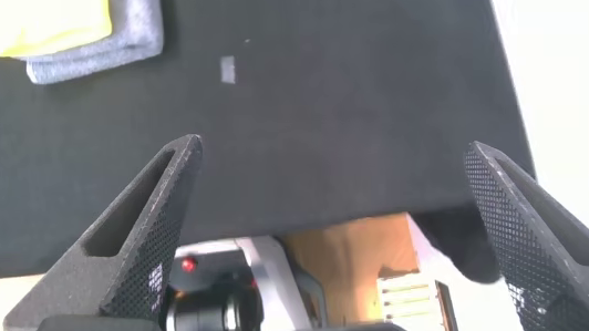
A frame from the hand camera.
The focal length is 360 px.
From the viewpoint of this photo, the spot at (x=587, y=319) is 7 cm away.
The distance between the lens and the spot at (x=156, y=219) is 9 cm.
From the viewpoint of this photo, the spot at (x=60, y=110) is 41 cm away.
